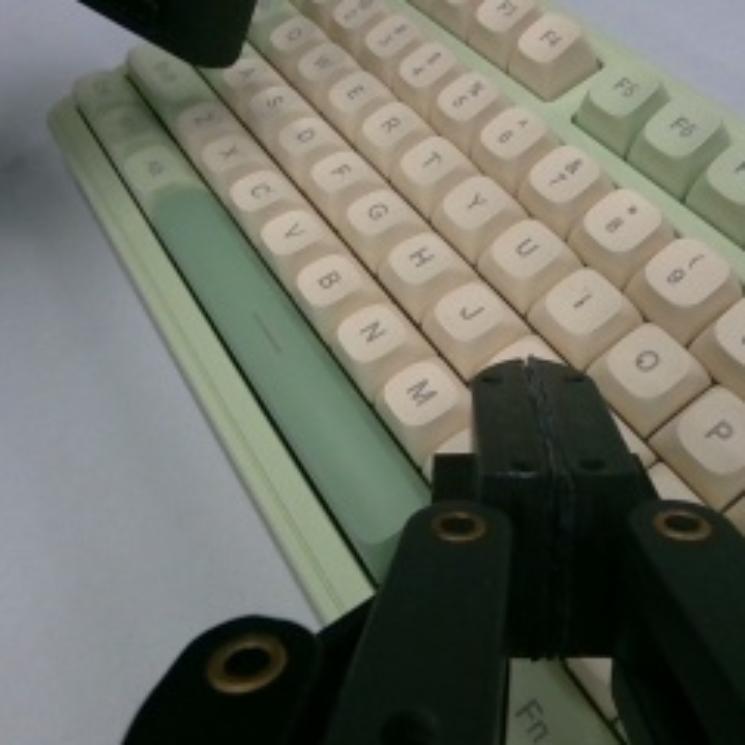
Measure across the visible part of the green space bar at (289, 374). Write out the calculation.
Physical size: about 1.6 cm
Opposite edges: (259, 394), (324, 351)
Apparent size = sqrt((324 - 259)^2 + (394 - 351)^2) = 78 px
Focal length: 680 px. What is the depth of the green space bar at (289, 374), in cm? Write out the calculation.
Depth = focal length * physical size / apparent size = 680 * 1.6 / 78 = 13.9 cm
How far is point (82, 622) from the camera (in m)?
0.149
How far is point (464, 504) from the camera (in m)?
0.073
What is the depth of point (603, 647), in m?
0.075
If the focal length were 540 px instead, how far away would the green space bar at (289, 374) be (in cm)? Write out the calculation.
Depth = focal length * physical size / apparent size = 540 * 1.6 / 78 = 11.1 cm
